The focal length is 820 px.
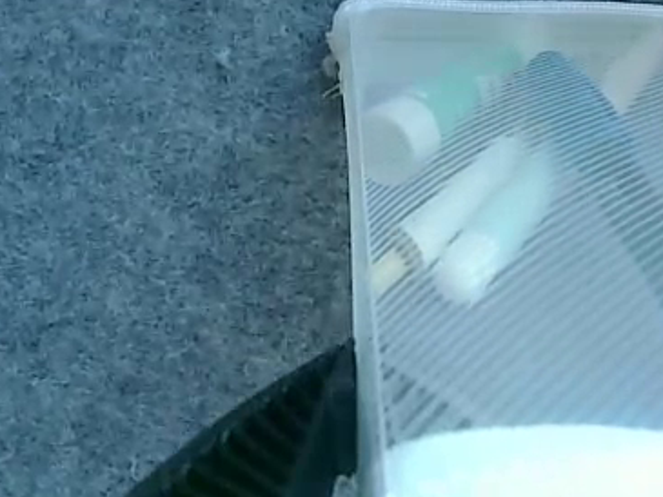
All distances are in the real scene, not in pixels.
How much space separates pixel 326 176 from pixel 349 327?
48 mm

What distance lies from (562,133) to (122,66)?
139 mm

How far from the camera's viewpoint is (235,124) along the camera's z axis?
26.3 cm

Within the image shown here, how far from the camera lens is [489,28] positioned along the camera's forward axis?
0.828 feet

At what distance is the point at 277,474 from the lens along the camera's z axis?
0.107 m

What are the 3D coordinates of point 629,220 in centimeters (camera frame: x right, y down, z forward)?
(8.8, -0.8, 24.0)

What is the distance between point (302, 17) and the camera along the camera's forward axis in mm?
265

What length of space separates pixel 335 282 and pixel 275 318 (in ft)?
0.072

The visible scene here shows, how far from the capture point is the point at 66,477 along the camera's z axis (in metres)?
0.257

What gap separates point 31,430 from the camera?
0.848ft

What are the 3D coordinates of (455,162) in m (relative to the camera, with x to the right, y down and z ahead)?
(0.036, -0.025, 0.240)

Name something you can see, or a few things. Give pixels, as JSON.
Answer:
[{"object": "pouch", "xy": [656, 271]}]

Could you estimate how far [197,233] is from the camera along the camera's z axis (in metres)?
0.261

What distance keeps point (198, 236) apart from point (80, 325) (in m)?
0.045

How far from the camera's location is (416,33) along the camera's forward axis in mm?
256
